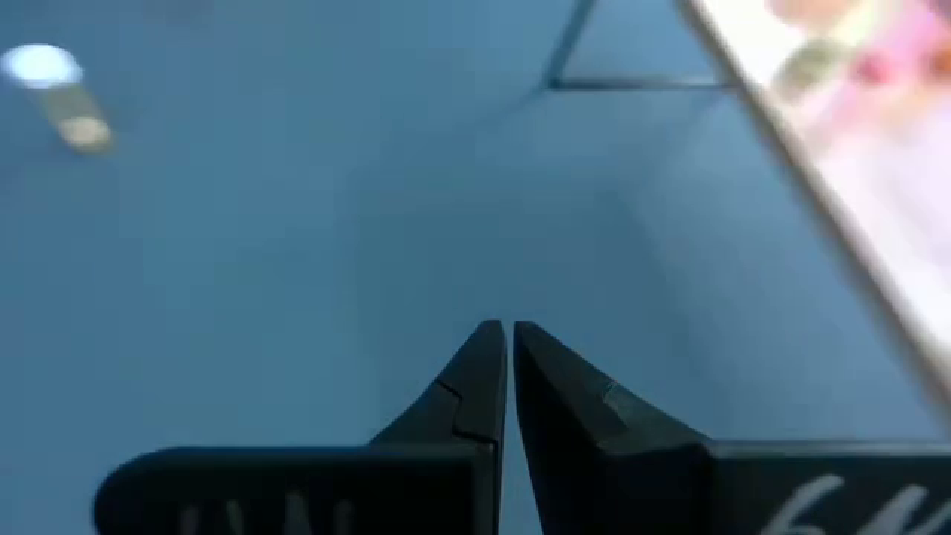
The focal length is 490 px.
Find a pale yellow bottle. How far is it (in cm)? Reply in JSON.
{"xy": [40, 66], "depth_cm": 25.6}
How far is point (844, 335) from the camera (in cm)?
36.4
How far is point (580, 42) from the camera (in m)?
0.459
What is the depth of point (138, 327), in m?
0.261
